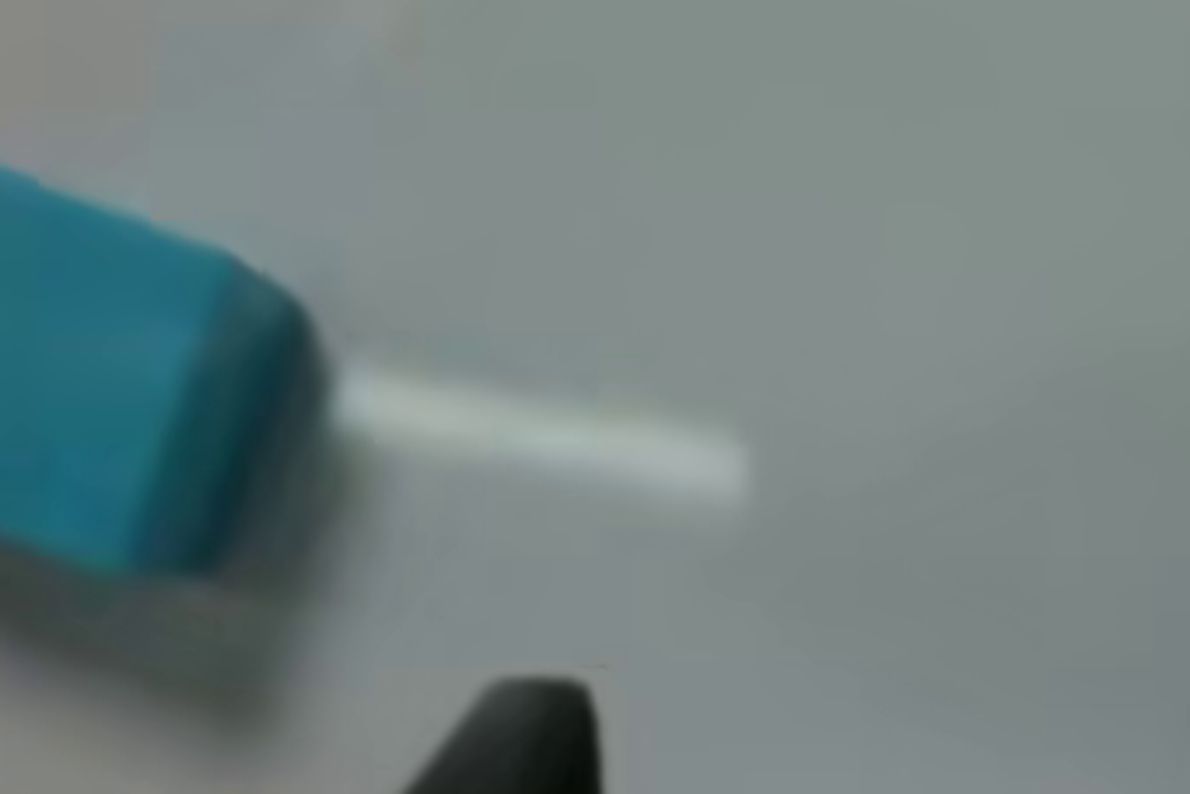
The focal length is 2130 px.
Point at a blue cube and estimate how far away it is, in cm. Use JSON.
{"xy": [57, 372], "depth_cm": 26.0}
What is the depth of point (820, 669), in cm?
30.4
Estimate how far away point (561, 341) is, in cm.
30.2
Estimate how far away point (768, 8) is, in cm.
30.6
